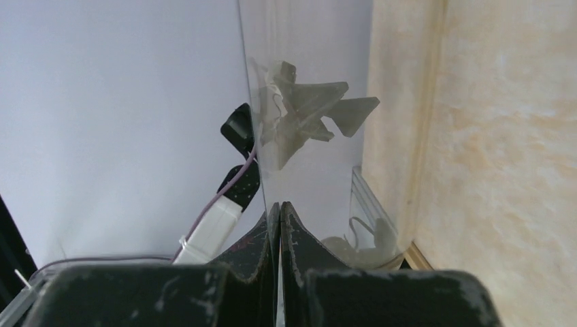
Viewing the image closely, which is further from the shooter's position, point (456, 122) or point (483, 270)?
point (456, 122)

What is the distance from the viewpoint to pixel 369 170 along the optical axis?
67.2 centimetres

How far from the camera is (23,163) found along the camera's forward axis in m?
0.718

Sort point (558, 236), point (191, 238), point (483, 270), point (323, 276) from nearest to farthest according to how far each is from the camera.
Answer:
point (323, 276) < point (558, 236) < point (483, 270) < point (191, 238)

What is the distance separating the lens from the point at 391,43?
0.500 m

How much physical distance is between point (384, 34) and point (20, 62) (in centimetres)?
75.3

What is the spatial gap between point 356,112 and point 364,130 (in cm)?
22.8

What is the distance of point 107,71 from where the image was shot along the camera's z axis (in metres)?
0.640

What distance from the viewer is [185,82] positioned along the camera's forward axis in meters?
0.660

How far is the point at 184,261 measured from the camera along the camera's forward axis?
464mm

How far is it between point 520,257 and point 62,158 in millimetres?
899

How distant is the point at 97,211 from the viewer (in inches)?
31.05

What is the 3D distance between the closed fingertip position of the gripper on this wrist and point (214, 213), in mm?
340

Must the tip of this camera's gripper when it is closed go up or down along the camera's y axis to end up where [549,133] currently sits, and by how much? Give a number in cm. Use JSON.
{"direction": "up", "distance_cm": 4.5}

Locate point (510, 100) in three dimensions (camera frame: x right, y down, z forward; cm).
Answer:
(20.0, -5.9, 26.2)

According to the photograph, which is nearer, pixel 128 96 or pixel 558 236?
pixel 558 236

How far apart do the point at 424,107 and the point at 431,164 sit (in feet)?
0.256

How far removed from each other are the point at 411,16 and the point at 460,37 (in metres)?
0.128

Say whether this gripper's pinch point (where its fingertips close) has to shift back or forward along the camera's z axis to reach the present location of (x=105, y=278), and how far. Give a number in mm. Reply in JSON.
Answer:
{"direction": "back", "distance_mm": 117}

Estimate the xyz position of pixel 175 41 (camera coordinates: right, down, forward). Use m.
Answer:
(-0.241, -0.263, 0.623)

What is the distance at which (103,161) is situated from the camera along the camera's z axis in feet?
2.390

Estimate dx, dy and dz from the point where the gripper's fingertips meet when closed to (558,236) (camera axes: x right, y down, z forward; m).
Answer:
(0.215, 0.035, 0.079)

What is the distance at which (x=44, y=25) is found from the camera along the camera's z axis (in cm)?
59.6

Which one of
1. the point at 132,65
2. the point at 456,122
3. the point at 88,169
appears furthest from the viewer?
the point at 88,169

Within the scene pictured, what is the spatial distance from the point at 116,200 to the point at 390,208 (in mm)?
688

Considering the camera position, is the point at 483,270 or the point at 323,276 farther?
the point at 483,270

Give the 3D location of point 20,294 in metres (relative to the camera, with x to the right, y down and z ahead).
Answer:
(-0.721, 0.347, 0.784)
